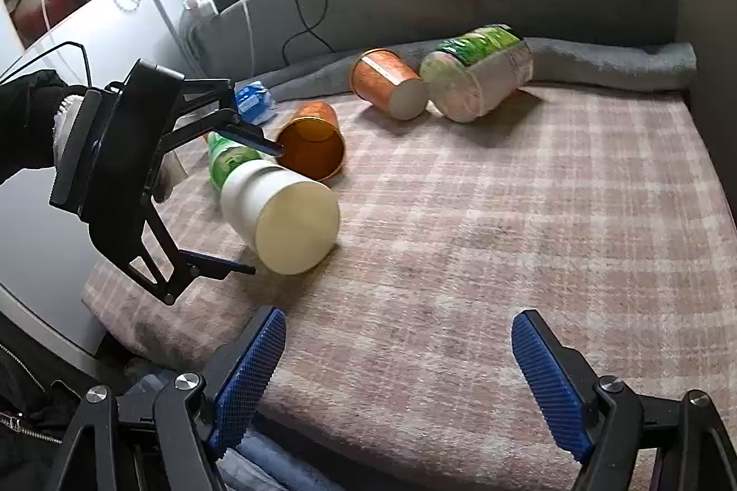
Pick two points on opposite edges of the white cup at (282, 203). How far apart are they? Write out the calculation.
Physical size: about 6.4 cm
Opposite edges: (259, 258), (296, 173)
Size in pixels = sqrt((296 - 259)^2 + (258 - 173)^2) = 93 px
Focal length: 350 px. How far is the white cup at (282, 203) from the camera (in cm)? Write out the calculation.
Distance = focal length * physical size / size in pixels = 350 * 6.4 / 93 = 24.1 cm
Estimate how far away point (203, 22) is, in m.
0.507
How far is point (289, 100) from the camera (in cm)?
52.7
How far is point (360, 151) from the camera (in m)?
0.361
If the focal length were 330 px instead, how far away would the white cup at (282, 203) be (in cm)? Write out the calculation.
Distance = focal length * physical size / size in pixels = 330 * 6.4 / 93 = 22.7 cm
